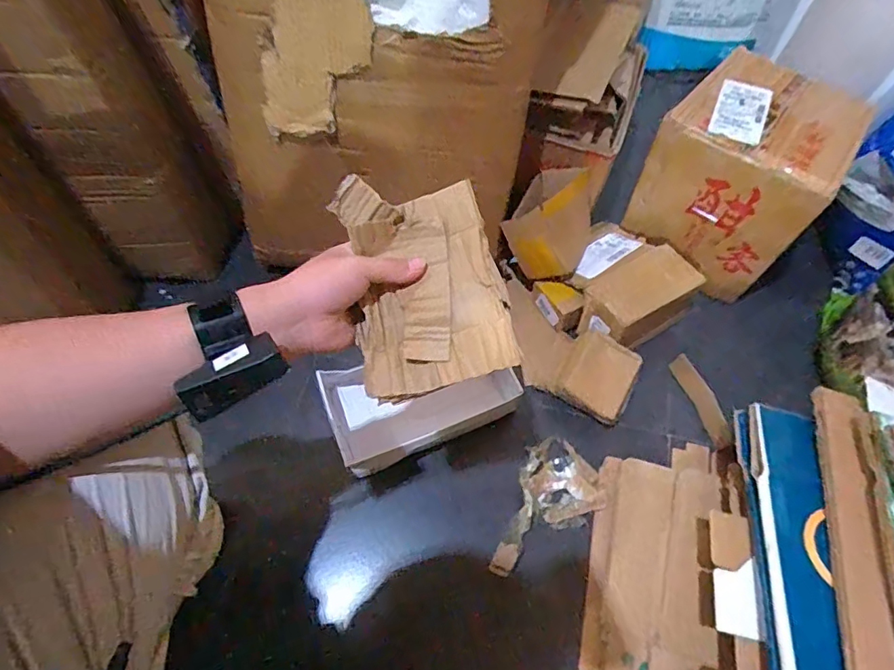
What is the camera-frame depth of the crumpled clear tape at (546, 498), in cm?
76.7
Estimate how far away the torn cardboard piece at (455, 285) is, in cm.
44.0
